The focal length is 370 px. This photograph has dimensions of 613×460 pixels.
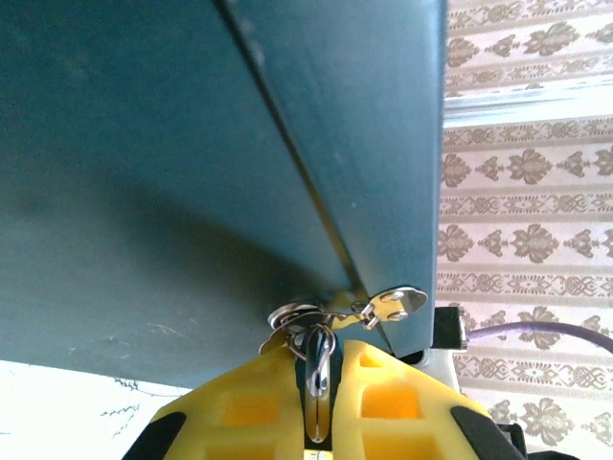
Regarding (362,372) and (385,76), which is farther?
(362,372)

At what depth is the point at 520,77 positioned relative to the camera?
0.64 metres

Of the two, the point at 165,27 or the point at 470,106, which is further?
the point at 470,106

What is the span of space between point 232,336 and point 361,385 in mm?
43

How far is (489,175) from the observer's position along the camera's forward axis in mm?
688

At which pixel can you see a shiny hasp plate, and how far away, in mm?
(397,303), 80 mm

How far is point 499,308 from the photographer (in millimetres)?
631

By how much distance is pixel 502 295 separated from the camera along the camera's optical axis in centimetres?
63.4

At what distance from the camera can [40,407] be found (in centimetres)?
11.6

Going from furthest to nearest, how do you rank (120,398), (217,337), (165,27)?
(120,398) → (217,337) → (165,27)

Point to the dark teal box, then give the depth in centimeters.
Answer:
(144, 192), 4.5 centimeters

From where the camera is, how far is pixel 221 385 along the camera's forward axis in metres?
0.07

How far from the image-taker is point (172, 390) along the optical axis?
174mm

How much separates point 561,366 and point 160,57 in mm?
727

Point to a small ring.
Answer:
(287, 314)

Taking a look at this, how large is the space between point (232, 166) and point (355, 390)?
5.0cm

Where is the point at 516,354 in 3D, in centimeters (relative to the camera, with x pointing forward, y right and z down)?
(60.7, 33.9, 20.2)

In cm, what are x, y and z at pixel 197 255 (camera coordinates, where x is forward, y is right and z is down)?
(6.0, -1.8, 0.4)

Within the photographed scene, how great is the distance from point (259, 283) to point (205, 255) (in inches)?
0.53

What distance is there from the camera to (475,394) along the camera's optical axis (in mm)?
609
